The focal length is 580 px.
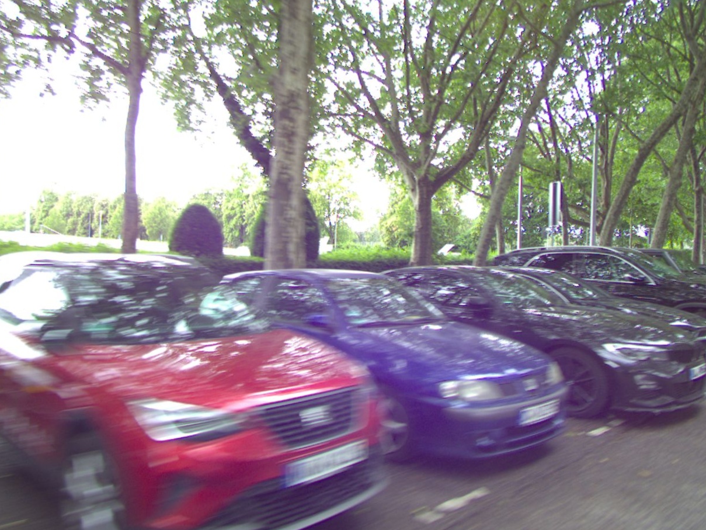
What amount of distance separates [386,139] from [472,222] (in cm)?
4746

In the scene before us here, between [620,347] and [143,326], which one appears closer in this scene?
[143,326]

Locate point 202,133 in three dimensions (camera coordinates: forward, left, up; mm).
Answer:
(24698, 6577, 5544)

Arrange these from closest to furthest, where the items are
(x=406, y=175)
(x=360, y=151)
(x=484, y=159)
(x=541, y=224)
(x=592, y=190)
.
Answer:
(x=406, y=175) < (x=360, y=151) < (x=484, y=159) < (x=592, y=190) < (x=541, y=224)

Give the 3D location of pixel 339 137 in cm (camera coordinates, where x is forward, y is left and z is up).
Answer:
(3172, 81, 671)

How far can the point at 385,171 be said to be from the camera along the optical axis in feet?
107

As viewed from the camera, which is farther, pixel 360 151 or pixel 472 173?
pixel 472 173

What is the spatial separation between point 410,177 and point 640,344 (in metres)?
20.4

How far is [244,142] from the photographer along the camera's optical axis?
1910cm

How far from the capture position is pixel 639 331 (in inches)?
232

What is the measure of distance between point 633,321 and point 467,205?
231 ft

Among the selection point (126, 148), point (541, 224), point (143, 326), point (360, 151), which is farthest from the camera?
point (541, 224)

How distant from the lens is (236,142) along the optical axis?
58.6 feet

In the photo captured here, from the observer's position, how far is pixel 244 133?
1904cm

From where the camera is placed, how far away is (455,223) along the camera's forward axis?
2940 inches

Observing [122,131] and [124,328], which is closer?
[124,328]

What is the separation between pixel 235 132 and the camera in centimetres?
1814

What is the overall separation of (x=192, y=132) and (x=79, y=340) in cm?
2114

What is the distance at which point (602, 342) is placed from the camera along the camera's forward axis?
19.1 ft

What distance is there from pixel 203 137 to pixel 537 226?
140ft

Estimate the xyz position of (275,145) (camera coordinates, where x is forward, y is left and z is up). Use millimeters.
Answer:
(9471, 1279, 1891)

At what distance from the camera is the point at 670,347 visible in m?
5.83

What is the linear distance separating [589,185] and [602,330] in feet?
124
